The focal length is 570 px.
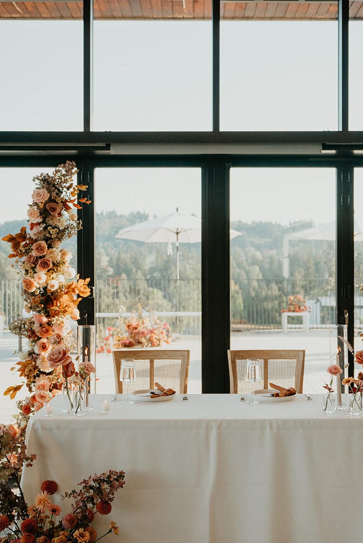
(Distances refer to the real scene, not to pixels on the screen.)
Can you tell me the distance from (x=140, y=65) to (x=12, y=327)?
254cm

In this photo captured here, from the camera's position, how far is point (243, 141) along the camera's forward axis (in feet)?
15.9

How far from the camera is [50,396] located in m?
4.10

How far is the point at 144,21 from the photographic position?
199 inches

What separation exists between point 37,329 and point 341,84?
10.8ft

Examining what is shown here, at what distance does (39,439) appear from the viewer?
3.01m

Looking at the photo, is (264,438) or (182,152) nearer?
(264,438)

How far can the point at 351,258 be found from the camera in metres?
5.13

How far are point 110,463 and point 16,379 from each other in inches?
98.8

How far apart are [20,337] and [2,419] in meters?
0.86

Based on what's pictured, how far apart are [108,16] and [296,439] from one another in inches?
156

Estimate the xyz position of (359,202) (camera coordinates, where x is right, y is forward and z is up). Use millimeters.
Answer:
(1629, 5165, 633)

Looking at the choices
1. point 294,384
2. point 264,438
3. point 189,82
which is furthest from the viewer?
point 189,82

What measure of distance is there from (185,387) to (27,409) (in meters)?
1.13

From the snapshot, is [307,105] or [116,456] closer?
[116,456]

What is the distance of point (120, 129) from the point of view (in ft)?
16.5

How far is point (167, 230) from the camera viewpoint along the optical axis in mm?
5225

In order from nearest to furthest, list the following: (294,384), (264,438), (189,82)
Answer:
(264,438) < (294,384) < (189,82)

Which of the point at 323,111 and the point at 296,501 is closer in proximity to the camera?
the point at 296,501

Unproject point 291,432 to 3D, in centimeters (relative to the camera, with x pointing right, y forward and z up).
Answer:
(56, 293, -82)

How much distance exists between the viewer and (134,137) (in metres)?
4.91

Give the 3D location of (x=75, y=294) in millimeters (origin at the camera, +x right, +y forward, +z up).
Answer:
(-845, 4627, -182)

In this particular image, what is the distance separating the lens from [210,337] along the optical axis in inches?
203
